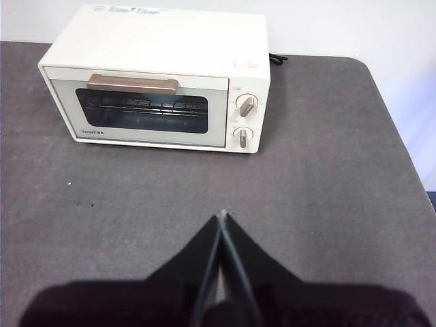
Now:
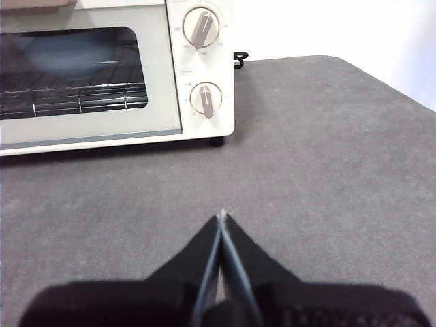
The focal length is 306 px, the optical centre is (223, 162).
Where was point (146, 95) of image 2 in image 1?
[207, 128]
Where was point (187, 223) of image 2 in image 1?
[220, 210]
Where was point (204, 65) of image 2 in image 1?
[245, 120]
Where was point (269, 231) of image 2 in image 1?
[262, 223]
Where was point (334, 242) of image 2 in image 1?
[293, 236]
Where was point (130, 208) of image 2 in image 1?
[191, 193]
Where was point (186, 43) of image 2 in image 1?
[236, 109]
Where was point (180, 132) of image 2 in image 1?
[224, 147]
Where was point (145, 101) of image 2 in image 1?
[206, 130]
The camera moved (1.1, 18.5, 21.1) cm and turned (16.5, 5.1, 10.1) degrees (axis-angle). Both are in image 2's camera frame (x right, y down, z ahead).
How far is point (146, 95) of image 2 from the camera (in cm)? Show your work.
Match in image 1: (207, 128)
Lens distortion: small
With the camera's turn undone = (207, 128) rotated by (-16.5, -5.1, -10.1) degrees = (181, 222)
Disparity in y = 222 - 95 = 127 px
Pixels from centre = 222 - 162 = 60 px
Depth = (focal length * move down - pixels from centre * move ahead) / disparity = (306 * 18.5 - 60 * 21.1) / 127 = (5661 - 1266) / 127 = 4395 / 127 = 34.6 cm
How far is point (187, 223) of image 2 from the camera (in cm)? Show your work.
Match in image 1: (220, 210)
Lens distortion: small
With the camera's turn undone = (220, 210) rotated by (-16.5, -5.1, -10.1) degrees = (209, 310)
Disparity in y = 310 - 223 = 87 px
Pixels from centre = 310 - 162 = 148 px
Depth = (focal length * move down - pixels from centre * move ahead) / disparity = (306 * 18.5 - 148 * 21.1) / 87 = (5661 - 3122.8) / 87 = 2538.2 / 87 = 29.2 cm
